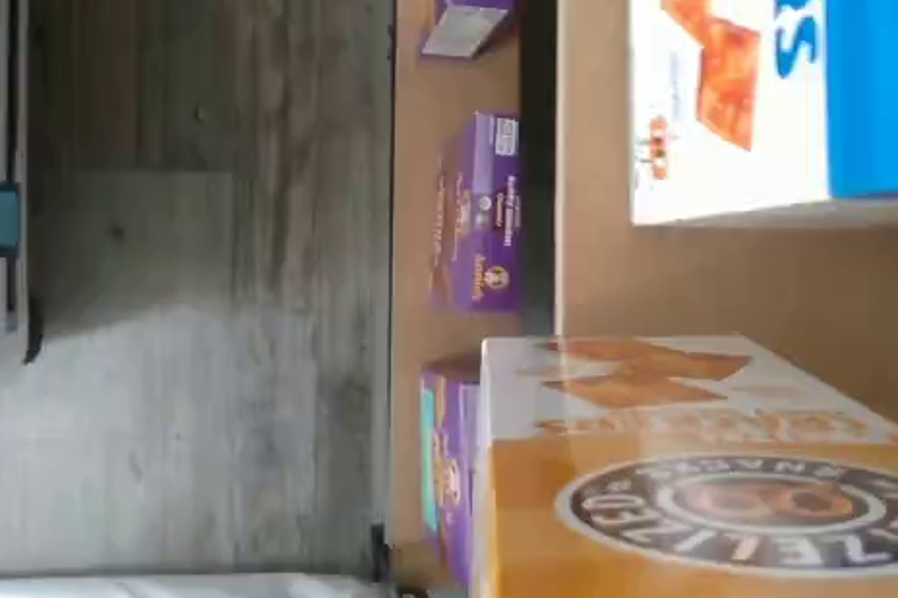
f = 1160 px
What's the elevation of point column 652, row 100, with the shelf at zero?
It's 2.5 centimeters up.
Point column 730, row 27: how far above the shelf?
It's 8.5 centimeters up.
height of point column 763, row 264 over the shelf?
Its height is 0.0 centimeters.
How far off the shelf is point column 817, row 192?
Its height is 12.6 centimeters.
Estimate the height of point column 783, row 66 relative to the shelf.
Its height is 11.3 centimeters.
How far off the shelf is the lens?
The camera is at 33.3 centimeters.
